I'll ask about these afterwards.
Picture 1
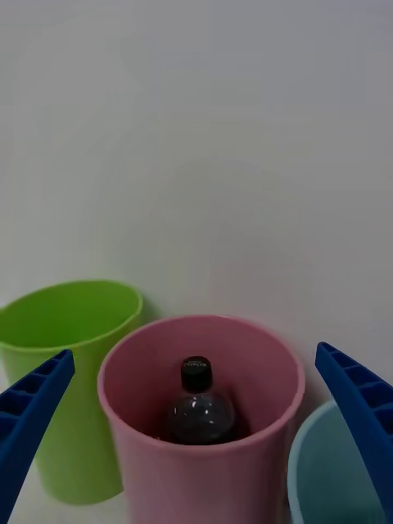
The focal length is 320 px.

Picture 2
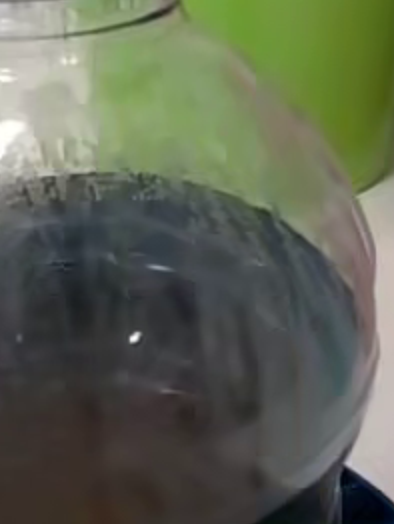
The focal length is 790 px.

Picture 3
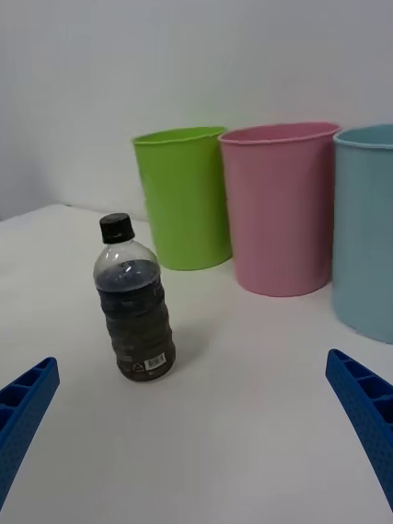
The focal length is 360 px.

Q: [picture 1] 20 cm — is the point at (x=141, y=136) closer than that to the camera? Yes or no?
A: No.
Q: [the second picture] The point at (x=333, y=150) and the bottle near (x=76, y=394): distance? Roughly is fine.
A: Estimated: 29 cm.
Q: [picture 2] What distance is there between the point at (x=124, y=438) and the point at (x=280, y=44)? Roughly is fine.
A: Around 26 cm.
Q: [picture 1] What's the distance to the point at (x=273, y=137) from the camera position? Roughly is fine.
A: 26 cm.
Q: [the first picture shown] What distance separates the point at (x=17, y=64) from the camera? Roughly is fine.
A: It's about 42 cm away.
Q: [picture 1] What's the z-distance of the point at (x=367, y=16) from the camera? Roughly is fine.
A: 21 cm, roughly.
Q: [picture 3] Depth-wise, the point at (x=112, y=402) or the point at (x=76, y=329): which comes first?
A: Closer: the point at (x=112, y=402)
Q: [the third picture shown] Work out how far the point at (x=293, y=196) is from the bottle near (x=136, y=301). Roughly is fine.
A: Roughly 24 cm in a straight line.
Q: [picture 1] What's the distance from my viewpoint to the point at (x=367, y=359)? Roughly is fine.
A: It's 28 cm away.
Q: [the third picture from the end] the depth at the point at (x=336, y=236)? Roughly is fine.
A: Around 26 cm.
